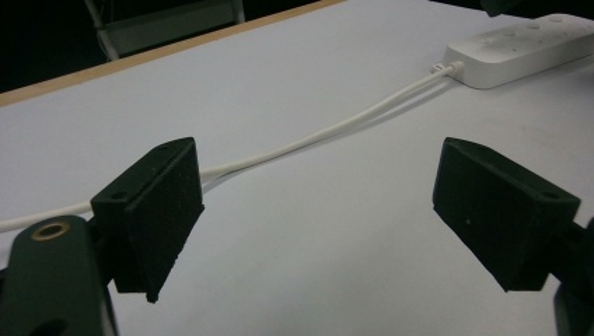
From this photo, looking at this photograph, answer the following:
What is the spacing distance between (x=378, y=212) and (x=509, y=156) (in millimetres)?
127

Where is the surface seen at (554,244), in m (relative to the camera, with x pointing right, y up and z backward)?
(0.059, -0.018, -0.069)

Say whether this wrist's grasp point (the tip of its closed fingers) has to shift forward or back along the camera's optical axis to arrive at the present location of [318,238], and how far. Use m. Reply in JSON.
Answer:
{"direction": "forward", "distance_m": 0.085}

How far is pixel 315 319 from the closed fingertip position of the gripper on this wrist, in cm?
8.7

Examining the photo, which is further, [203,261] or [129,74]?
[129,74]

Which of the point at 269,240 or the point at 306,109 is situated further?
the point at 306,109

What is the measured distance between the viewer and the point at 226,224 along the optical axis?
8.26 inches

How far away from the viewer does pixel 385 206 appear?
0.214 m

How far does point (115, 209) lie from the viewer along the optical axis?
6.5cm

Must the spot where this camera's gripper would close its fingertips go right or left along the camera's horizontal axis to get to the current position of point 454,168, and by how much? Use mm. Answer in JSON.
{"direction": "right", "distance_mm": 38}

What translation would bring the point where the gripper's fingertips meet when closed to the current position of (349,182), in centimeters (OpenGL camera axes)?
(3.1, -0.5, -12.1)

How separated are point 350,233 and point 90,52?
1.676m

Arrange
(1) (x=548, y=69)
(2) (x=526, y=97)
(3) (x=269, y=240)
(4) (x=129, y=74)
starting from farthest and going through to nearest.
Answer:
(4) (x=129, y=74) > (1) (x=548, y=69) > (2) (x=526, y=97) > (3) (x=269, y=240)

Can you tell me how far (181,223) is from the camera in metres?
0.088

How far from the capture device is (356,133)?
0.917 ft

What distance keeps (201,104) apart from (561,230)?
1.069 feet

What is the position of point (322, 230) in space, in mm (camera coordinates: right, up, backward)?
(18, -42, -202)

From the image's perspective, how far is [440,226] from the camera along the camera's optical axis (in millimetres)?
199

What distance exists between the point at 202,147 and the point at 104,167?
0.280ft

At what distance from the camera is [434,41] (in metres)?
0.436

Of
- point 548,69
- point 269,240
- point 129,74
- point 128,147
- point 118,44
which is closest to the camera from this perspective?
point 269,240

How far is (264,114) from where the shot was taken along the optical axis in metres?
0.313

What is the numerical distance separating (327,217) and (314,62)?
10.19 inches

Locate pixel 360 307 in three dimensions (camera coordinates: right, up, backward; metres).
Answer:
(0.035, -0.075, -0.163)

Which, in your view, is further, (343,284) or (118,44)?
(118,44)

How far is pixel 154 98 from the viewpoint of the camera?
0.350m

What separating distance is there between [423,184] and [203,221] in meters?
0.164
